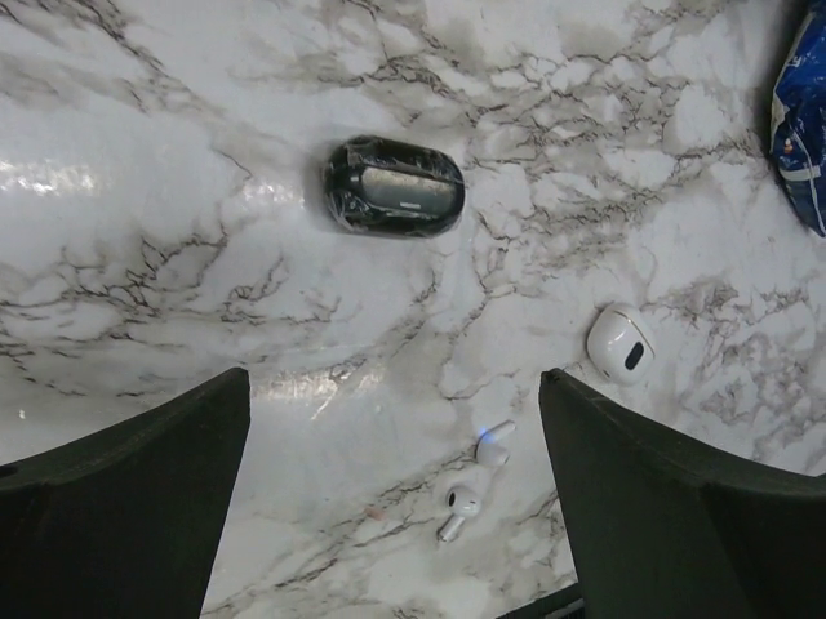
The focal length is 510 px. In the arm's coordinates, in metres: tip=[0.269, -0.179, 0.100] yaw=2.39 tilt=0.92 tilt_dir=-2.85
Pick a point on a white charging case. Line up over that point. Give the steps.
White charging case: pixel (621, 338)
Going straight down, the gripper lands at: (293, 339)
Gap right in the image ~ 0.198 m
Gap up in the image ~ -0.015 m
Image right, in the arm's axes = (cos(yaw), sin(yaw)) = (cos(2.39), sin(2.39)) = (-0.731, 0.683)
Image up, in the arm's axes = (-sin(yaw), cos(yaw)) = (-0.683, -0.731)
Move = gap right * image right + gap up * image up = 0.198 * (-0.731, 0.683) + (-0.015) * (-0.683, -0.731) = (-0.134, 0.146) m
Goal = tip + move = (0.269, -0.179) + (-0.134, 0.146) = (0.135, -0.033) m
Distance to move = sqrt((-0.134)**2 + 0.146**2) = 0.198 m
Lined up already (within 0.02 m)? 0.198 >= 0.02, so no
